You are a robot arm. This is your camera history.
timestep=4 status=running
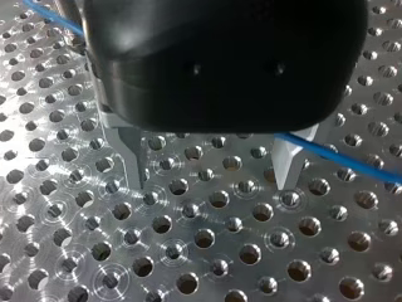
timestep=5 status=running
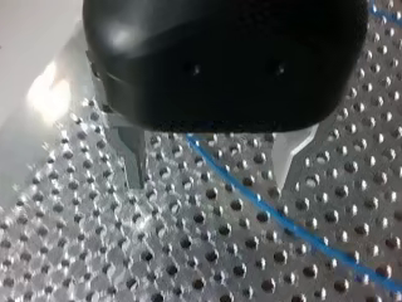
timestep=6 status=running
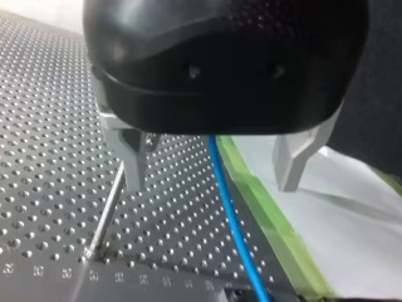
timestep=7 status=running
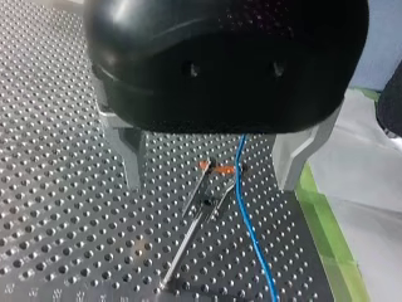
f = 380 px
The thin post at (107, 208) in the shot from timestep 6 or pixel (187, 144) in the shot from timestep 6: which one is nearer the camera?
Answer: The thin post at (107, 208) in the shot from timestep 6.
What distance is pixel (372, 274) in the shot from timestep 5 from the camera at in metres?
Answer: Approximately 0.246 m.
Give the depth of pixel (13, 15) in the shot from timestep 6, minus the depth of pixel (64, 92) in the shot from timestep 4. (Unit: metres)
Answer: 0.538 m.
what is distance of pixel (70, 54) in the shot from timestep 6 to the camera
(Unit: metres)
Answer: Approximately 0.692 m.
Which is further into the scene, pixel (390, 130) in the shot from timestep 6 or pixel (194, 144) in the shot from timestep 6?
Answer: Pixel (390, 130) in the shot from timestep 6.
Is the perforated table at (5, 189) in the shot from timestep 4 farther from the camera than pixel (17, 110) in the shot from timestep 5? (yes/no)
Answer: No.
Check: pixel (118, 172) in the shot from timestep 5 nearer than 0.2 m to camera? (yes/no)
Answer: No.
